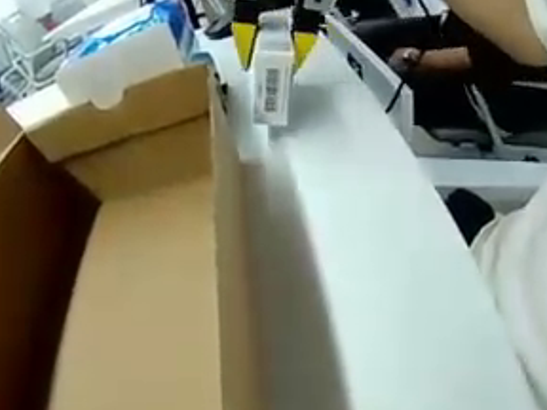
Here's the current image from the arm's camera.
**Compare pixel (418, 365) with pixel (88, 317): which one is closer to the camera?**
Pixel (418, 365)

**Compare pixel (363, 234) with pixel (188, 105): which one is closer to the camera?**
Pixel (363, 234)

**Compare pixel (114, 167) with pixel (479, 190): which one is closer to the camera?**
Pixel (114, 167)

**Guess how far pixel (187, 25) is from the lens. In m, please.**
0.347 meters

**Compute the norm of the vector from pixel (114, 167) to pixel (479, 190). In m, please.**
0.348 meters

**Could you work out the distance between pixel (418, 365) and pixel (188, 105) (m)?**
0.221 meters

